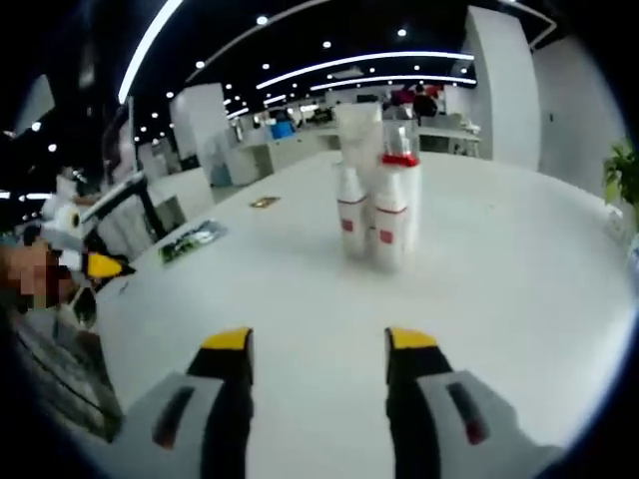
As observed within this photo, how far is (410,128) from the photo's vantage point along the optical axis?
179mm

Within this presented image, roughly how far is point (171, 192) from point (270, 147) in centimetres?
170.3

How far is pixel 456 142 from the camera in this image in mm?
2225

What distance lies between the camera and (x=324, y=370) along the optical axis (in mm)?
147

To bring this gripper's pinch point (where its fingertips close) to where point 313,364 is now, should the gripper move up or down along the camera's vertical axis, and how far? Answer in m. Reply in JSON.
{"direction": "down", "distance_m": 0.052}

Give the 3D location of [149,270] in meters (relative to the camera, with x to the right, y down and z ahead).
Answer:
(-0.346, 0.067, 0.317)

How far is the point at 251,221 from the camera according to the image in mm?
423

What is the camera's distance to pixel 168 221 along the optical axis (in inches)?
66.57

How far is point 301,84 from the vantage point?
4.621m

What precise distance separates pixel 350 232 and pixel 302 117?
590.2 centimetres

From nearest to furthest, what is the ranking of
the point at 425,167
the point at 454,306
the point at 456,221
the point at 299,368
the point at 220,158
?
the point at 299,368, the point at 454,306, the point at 456,221, the point at 425,167, the point at 220,158

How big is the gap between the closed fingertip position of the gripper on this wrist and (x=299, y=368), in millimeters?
66

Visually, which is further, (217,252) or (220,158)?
(220,158)

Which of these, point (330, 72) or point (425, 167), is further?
point (330, 72)

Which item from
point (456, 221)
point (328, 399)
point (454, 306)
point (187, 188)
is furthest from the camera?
point (187, 188)

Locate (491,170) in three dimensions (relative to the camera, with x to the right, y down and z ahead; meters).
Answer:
(0.628, -0.248, 0.539)

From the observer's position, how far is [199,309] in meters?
0.222

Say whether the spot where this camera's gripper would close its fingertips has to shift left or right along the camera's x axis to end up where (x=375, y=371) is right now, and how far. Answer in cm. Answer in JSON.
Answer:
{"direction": "right", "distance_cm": 3.4}

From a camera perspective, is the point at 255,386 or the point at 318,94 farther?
the point at 318,94

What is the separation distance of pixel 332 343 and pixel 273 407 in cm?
7.9

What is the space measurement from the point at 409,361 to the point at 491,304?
0.559 feet

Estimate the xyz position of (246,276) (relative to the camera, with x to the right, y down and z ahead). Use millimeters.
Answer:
(-99, 53, 268)

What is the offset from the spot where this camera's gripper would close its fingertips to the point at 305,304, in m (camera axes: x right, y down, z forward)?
(-0.027, 0.016, 0.087)

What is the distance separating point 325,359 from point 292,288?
10.0 centimetres

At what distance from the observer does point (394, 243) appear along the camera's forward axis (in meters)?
0.207

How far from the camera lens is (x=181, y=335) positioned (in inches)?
7.31

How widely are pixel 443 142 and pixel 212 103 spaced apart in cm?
454.6
